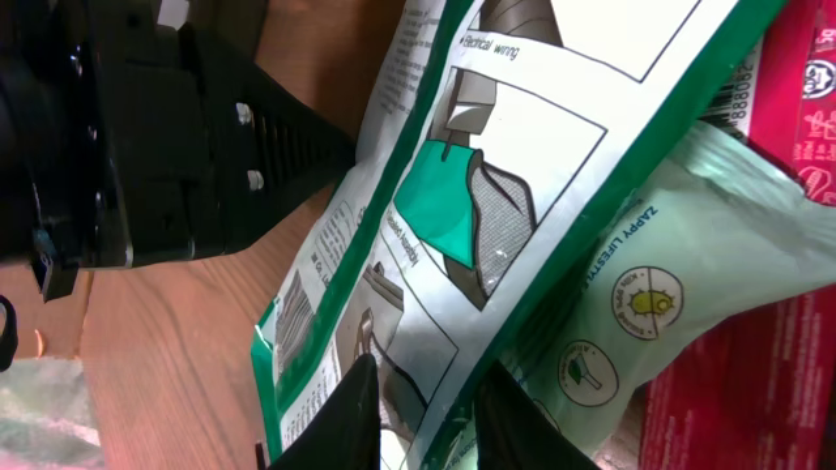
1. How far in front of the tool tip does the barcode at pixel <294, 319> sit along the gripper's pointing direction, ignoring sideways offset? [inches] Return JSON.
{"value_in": 2.9}
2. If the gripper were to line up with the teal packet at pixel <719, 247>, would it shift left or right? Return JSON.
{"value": "right"}
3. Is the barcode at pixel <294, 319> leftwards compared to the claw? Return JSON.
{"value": true}
